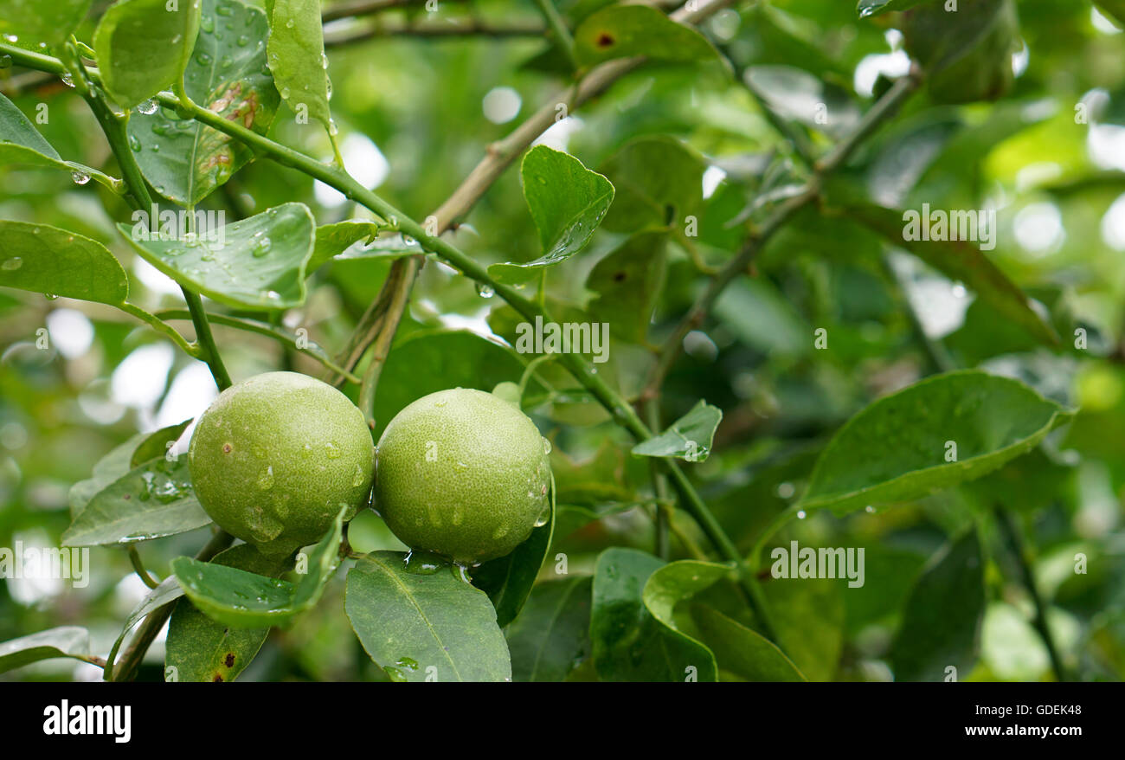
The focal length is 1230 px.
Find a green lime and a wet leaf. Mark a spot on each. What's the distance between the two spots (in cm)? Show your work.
Green lime: at (280, 460), depth ≈ 29.4 cm
Wet leaf: at (424, 622), depth ≈ 29.4 cm
Offset in the image plane ≈ 5.2 cm
Depth offset = 29.4 - 29.4 = 0.0 cm
Distance = sqrt(offset in the image plane^2 + depth offset^2) = sqrt(5.2^2 + 0.0^2) = 5.2 cm
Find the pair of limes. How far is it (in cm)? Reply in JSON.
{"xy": [337, 463], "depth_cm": 29.9}
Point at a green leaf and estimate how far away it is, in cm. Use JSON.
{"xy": [923, 434], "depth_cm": 39.2}
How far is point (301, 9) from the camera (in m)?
0.320
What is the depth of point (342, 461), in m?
0.300
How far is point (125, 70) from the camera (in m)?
0.283
